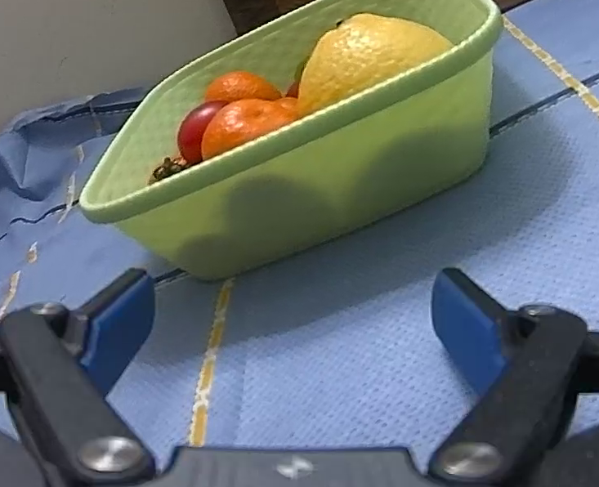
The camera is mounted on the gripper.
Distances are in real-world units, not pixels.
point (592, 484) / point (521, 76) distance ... 9.1 inches
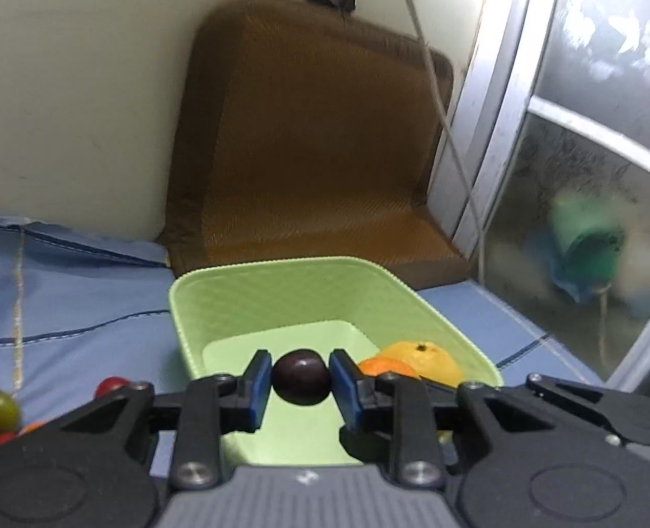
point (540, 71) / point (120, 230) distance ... 23.4 inches
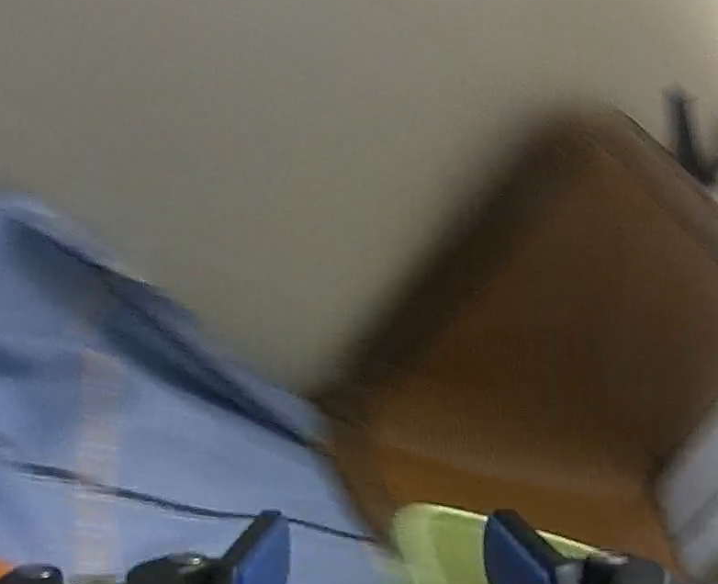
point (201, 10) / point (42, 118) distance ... 3.7 inches
